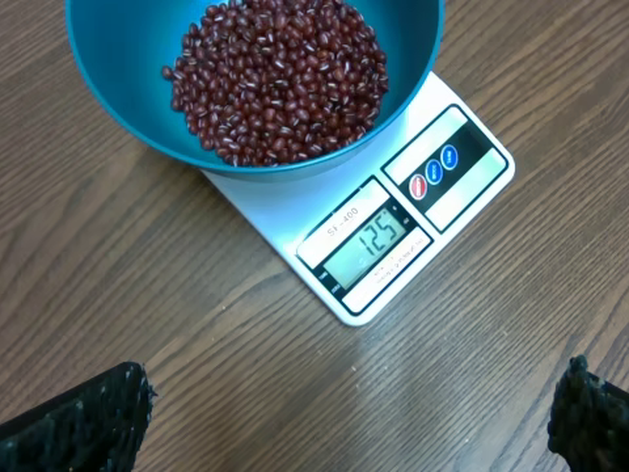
The jaws are nearer to one of the display and the scale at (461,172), namely the display.
Aligning the claw with the beans in the gripper frame takes 0.042m to the left and 0.051m up.
The axial distance from the jaws to the beans is 0.179m.
Relative to where the gripper currently aims, the bowl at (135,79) lies 0.115m to the left and 0.050m up.
